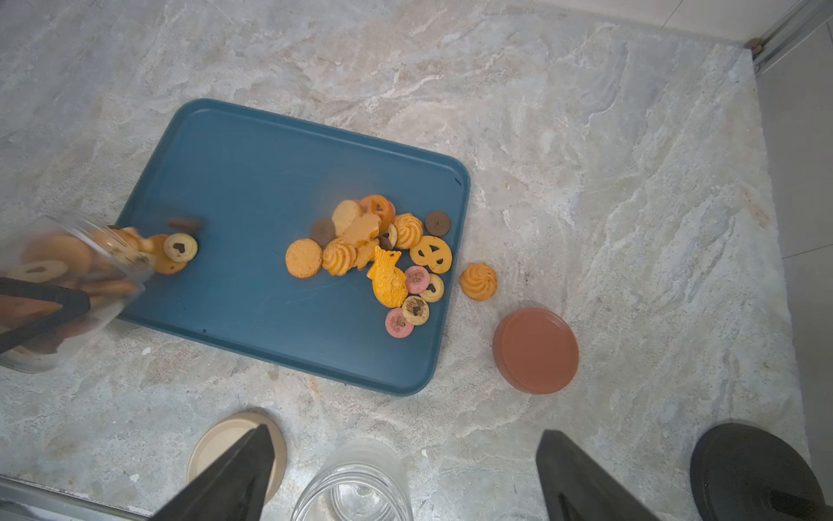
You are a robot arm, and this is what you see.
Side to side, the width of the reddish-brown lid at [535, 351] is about 8.8 cm.
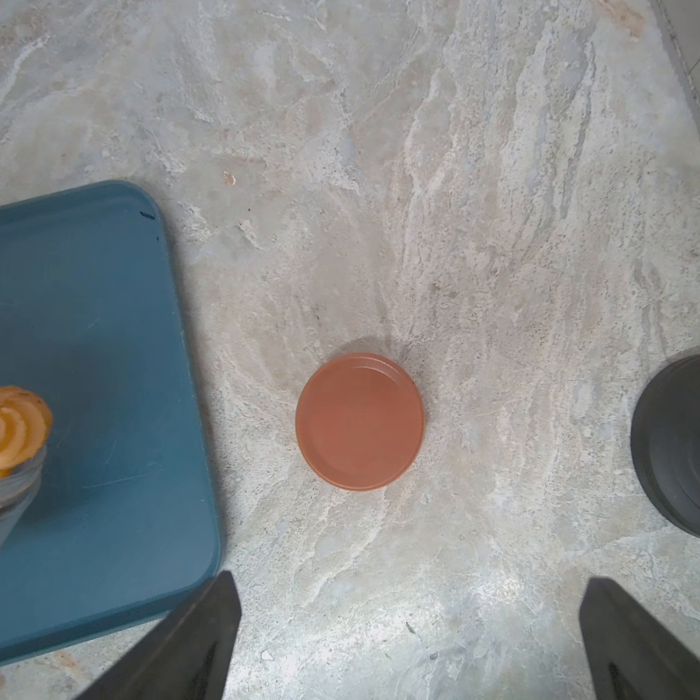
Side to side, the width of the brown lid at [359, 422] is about 8.2 cm.
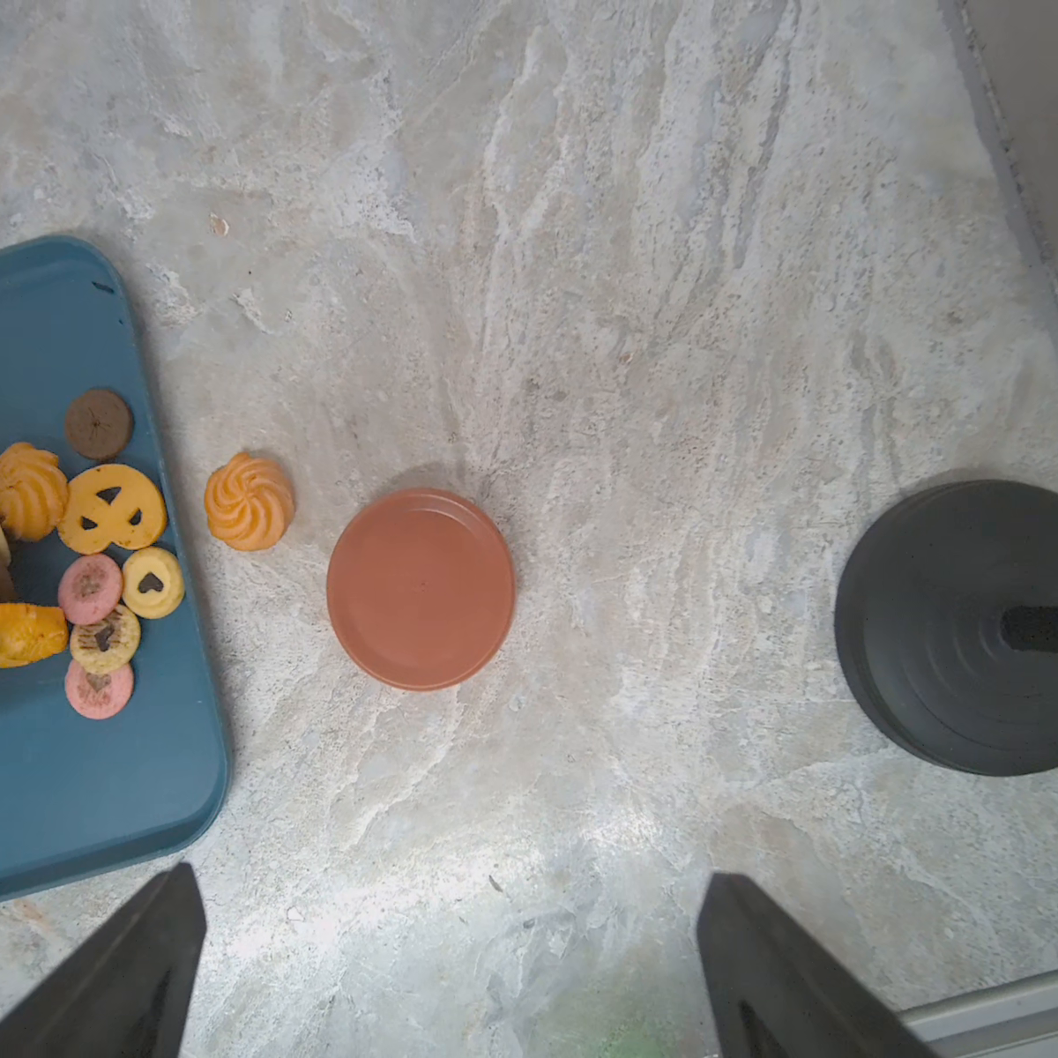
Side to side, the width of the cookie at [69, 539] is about 4.5 cm.
